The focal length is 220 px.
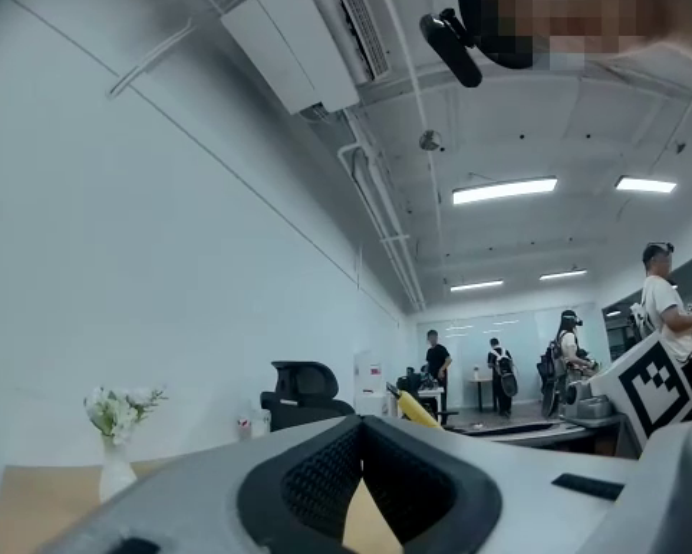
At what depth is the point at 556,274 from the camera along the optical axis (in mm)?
3826

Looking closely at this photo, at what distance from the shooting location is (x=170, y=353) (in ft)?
2.173

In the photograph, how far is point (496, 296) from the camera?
183.22 inches

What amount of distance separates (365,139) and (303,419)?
6.582 feet

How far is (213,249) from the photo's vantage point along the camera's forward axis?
3.133 ft

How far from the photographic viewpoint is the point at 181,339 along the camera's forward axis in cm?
72.3

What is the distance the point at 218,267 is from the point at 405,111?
2.406 meters

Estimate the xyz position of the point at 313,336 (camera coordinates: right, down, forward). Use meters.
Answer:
(-0.249, 0.448, 1.591)

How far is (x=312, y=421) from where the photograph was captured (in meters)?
0.746

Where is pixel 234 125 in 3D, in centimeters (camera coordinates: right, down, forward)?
(-69.3, -96.6, 117.6)

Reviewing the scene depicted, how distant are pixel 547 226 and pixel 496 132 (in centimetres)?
274.0

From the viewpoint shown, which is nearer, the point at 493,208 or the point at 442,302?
the point at 493,208

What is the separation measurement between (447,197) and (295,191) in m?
2.540

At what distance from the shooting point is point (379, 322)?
326.7cm

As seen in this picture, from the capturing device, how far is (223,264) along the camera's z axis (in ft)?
3.254

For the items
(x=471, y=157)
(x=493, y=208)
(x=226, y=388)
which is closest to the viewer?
(x=226, y=388)

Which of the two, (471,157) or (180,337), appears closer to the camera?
(180,337)

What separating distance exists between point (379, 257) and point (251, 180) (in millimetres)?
2928

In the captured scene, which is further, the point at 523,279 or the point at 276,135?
the point at 523,279

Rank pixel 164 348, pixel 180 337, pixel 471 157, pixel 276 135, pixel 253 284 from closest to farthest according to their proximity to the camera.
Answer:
pixel 164 348, pixel 180 337, pixel 253 284, pixel 276 135, pixel 471 157

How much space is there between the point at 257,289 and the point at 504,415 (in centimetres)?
455.3

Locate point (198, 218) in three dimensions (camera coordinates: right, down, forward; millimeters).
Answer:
(-673, -283, 902)

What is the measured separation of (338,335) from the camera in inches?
77.02
